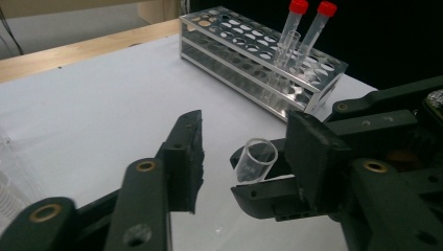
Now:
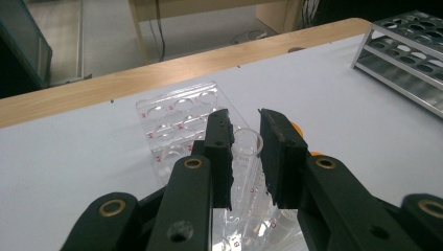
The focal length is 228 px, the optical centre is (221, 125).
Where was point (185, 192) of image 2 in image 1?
on the gripper
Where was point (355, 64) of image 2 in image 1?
[181, 55]
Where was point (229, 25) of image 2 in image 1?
[109, 26]
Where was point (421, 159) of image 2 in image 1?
[220, 129]
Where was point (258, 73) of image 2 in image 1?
[82, 72]
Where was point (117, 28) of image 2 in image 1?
out of view
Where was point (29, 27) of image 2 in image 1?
out of view
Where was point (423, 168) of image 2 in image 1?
[220, 137]
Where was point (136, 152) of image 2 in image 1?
out of view
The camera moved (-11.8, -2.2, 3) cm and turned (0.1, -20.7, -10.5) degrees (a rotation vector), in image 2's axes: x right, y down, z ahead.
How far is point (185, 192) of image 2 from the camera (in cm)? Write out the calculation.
Same point in image 1: it moves with the camera, so can't triangulate
Depth by eye: about 6.0 cm
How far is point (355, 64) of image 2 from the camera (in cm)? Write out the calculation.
Same point in image 1: (181, 55)
Lens distortion: small
Without the rotation = (181, 55) rotated by (-0.1, 20.7, 10.5) degrees = (278, 56)
Parallax in x = 278 - 355 = -77 px
Pixels from centre = 278 - 221 = 57 px
Depth = (focal length * move right - pixels from centre * move ahead) / parallax = (228 * (-11.8) - 57 * 3) / (-77) = (-2690.4 - 171) / (-77) = -2861.4 / (-77) = 37.2 cm
